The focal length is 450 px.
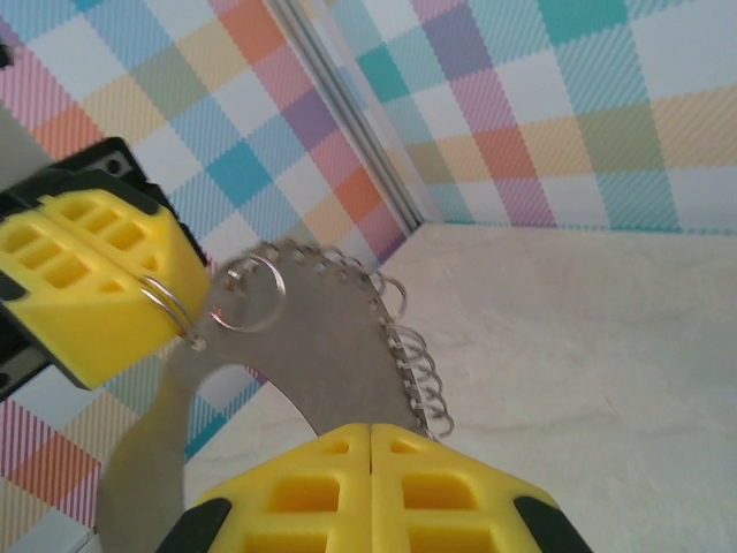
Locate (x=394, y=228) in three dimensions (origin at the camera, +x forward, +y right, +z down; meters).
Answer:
(0.985, 0.068, -0.107)

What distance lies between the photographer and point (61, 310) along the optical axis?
11.6 centimetres

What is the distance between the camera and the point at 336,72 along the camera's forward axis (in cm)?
83.0

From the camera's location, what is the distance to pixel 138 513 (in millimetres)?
120

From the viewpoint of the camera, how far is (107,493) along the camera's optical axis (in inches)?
4.64

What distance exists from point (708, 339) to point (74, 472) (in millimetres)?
864

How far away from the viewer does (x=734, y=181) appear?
19.05 inches

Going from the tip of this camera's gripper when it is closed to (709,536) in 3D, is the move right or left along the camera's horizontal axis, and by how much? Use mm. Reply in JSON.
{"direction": "right", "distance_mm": 244}

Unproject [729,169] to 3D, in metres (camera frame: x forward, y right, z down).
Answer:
(0.480, 0.392, -0.116)

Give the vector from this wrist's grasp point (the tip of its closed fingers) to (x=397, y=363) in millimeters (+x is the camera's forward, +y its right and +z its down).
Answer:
(54, 10, -7)

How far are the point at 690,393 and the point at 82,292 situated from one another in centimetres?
47.0

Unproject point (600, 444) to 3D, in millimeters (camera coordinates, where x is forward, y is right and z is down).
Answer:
(406, 215, 150)

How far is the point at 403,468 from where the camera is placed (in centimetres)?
7.2

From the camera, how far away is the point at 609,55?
0.487m

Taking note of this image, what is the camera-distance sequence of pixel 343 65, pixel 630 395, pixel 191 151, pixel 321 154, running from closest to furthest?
pixel 630 395, pixel 191 151, pixel 343 65, pixel 321 154

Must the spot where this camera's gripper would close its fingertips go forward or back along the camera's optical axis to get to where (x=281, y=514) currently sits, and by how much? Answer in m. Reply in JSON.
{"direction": "back", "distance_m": 0.032}

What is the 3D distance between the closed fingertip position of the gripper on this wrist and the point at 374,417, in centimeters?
4.8

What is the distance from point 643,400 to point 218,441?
607mm

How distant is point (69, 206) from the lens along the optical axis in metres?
0.144

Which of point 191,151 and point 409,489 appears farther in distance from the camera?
point 191,151

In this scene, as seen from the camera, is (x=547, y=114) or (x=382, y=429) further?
(x=547, y=114)

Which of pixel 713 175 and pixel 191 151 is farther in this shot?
pixel 191 151

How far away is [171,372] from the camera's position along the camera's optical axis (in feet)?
0.408

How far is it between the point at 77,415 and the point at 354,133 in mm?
680

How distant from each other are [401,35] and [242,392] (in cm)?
66.1

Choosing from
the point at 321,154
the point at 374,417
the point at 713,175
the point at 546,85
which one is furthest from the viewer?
the point at 321,154

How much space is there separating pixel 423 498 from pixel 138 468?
86mm
